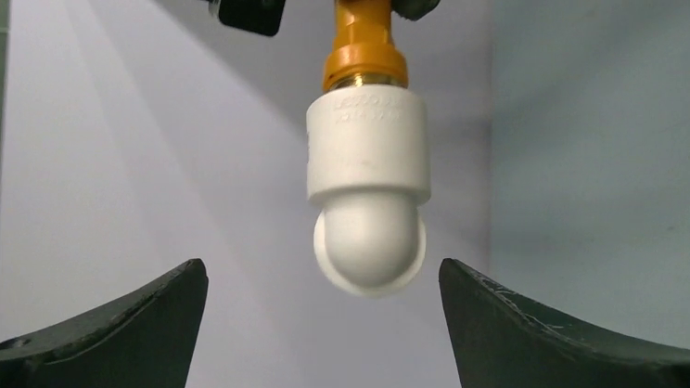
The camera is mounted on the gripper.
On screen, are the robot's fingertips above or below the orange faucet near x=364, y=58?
Below
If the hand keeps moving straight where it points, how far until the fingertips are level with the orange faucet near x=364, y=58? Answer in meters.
0.031 meters
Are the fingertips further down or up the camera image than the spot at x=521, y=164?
Down
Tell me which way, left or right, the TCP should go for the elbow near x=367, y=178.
Right
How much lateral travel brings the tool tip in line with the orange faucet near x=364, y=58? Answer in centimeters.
Right 1.4 centimeters
